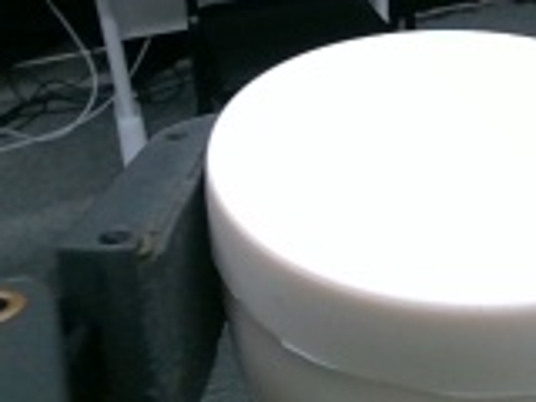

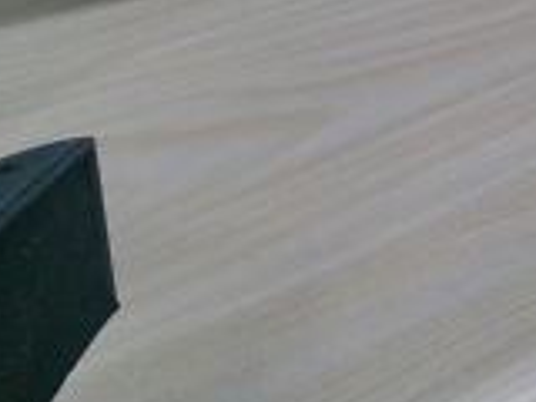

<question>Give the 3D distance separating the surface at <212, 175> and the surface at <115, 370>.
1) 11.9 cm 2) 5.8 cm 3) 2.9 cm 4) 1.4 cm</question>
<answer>2) 5.8 cm</answer>
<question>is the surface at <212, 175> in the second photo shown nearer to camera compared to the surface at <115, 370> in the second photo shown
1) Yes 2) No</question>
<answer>2) No</answer>
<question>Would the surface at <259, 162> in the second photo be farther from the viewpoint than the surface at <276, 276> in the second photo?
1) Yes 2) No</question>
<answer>1) Yes</answer>
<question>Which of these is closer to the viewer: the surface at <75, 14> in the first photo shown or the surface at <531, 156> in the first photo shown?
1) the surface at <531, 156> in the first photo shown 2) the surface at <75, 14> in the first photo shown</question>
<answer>1) the surface at <531, 156> in the first photo shown</answer>
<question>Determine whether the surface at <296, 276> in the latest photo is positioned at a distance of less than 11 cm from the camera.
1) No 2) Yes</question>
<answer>1) No</answer>
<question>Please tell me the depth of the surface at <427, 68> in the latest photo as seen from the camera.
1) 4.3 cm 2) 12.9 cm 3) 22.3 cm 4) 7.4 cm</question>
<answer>3) 22.3 cm</answer>
